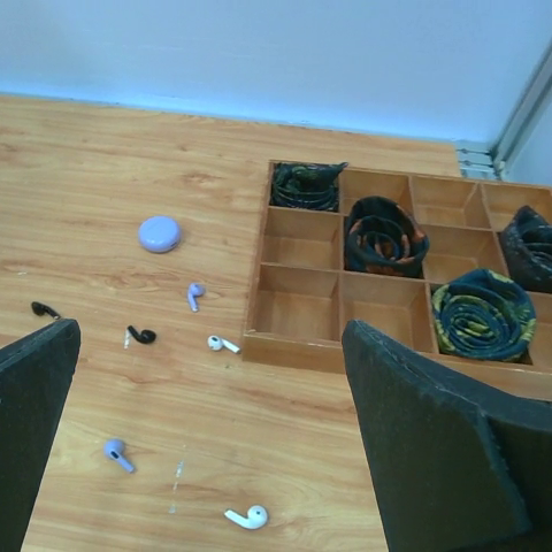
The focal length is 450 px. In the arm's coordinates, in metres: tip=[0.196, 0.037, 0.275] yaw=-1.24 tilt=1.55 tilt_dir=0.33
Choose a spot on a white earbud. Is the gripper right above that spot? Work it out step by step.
White earbud: at (257, 518)
Going straight down, the gripper lands at: (217, 510)
Gap right in the picture: about 0.032 m
Gap up in the picture: about -0.007 m
Picture right, in the arm's axes = (cos(yaw), sin(yaw)) = (cos(-1.24), sin(-1.24)) = (0.325, -0.946)
Picture up, in the arm's axes = (-sin(yaw), cos(yaw)) = (0.946, 0.325)
Move = gap right * picture right + gap up * picture up = 0.032 * (0.325, -0.946) + (-0.007) * (0.946, 0.325) = (0.004, -0.033) m
Goal = tip + move = (0.196, 0.037) + (0.004, -0.033) = (0.200, 0.004) m
Distance to move = sqrt(0.004^2 + (-0.033)^2) = 0.033 m
Lined up (within 0.02 m)? 0.033 >= 0.02, so no
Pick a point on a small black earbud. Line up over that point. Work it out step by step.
Small black earbud: at (146, 336)
Going straight down, the gripper lands at: (217, 510)
Gap right in the picture: about -0.073 m
Gap up in the picture: about 0.157 m
Picture right, in the arm's axes = (cos(yaw), sin(yaw)) = (cos(-1.24), sin(-1.24)) = (0.325, -0.946)
Picture up, in the arm's axes = (-sin(yaw), cos(yaw)) = (0.946, 0.325)
Move = gap right * picture right + gap up * picture up = -0.073 * (0.325, -0.946) + 0.157 * (0.946, 0.325) = (0.125, 0.120) m
Goal = tip + move = (0.196, 0.037) + (0.125, 0.120) = (0.321, 0.157) m
Distance to move = sqrt(0.125^2 + 0.120^2) = 0.173 m
Already lined up (within 0.02 m)? 0.173 >= 0.02, so no
